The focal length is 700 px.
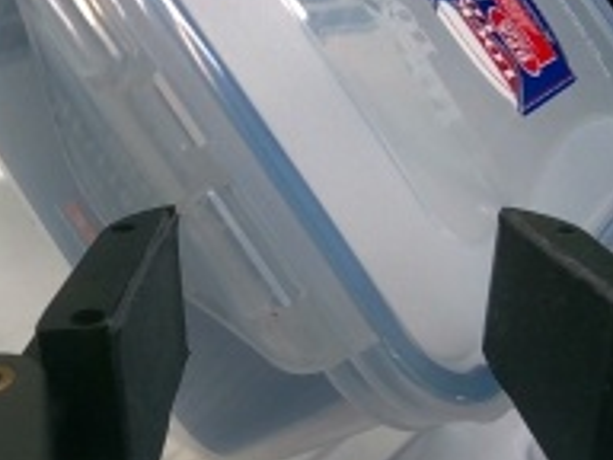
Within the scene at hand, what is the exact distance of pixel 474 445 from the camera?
0.456 metres

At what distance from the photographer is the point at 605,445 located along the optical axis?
8.4cm

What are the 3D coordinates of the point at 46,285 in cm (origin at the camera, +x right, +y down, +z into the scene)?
(-15.5, 3.3, 40.7)

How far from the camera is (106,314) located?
7.7cm

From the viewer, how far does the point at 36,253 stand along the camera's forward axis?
424 mm

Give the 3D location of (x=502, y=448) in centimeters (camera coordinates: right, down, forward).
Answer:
(13.4, 14.9, 46.5)

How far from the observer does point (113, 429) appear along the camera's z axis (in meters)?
0.076

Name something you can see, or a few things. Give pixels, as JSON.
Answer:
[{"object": "container", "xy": [301, 103]}]

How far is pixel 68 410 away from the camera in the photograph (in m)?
0.075

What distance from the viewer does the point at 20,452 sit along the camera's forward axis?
2.35 inches

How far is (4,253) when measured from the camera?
0.414 meters
